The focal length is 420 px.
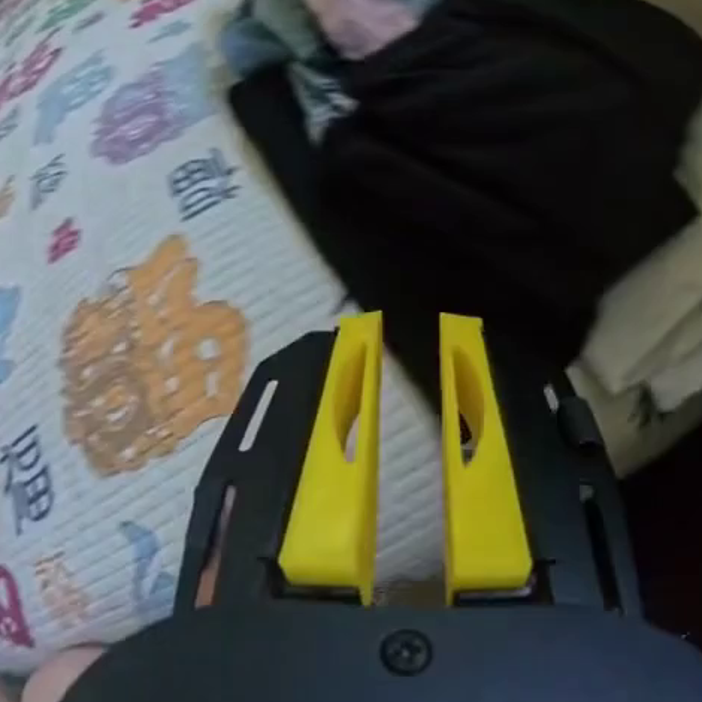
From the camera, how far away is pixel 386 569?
0.280 meters

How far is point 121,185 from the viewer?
0.367 m

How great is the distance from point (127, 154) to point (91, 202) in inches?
2.41

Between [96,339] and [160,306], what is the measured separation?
69 mm

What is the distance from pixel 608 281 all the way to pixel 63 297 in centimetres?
44.5

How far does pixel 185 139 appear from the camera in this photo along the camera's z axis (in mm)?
368

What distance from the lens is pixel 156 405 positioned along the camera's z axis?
301mm

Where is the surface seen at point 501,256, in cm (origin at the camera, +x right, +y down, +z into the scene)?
(9.2, -5.8, 24.3)

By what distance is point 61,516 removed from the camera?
0.978ft

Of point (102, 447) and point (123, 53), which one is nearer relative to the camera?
point (102, 447)

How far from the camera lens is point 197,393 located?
0.975ft

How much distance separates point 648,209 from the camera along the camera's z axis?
0.193 m

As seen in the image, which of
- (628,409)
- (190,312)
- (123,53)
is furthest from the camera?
(123,53)

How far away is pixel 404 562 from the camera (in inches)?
11.01

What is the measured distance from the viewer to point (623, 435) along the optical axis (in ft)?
0.878

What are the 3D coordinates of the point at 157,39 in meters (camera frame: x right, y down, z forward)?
(-0.277, -0.409, 0.444)

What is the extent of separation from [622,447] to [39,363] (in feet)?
1.648

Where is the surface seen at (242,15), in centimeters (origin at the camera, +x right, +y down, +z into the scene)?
(-12.8, -35.0, 35.5)

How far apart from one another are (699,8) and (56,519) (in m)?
0.637

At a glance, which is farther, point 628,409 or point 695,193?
point 628,409

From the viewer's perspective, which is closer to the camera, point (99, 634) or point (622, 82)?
point (622, 82)

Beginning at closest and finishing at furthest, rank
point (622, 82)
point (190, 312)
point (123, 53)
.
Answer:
point (622, 82), point (190, 312), point (123, 53)

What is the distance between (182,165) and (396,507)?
34.6 cm
